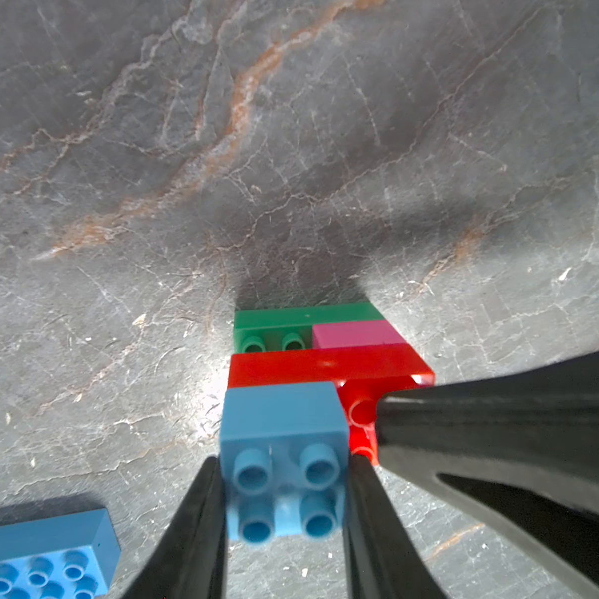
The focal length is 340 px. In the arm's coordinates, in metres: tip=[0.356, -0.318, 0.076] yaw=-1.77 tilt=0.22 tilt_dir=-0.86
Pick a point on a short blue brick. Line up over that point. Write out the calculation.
Short blue brick: pixel (53, 558)
Where the gripper would land: (282, 481)
Offset right in the image ≈ -0.103 m
Offset up in the image ≈ -0.082 m
Image right, in the arm's axes = (cos(yaw), sin(yaw)) = (cos(-1.77), sin(-1.77)) = (-0.198, -0.980)
Image up, in the arm's axes = (-sin(yaw), cos(yaw)) = (0.980, -0.198)
Move = offset right × image right + offset up × image up = -0.103 × (-0.198, -0.980) + (-0.082) × (0.980, -0.198) = (-0.060, 0.117) m
New position = tip + move = (0.356, -0.318) + (-0.060, 0.117) = (0.296, -0.201) m
Length of the move = √((-0.060)² + 0.117²) = 0.131 m
Lined up before the move (within 0.02 m)? 0.131 ≥ 0.02, so no
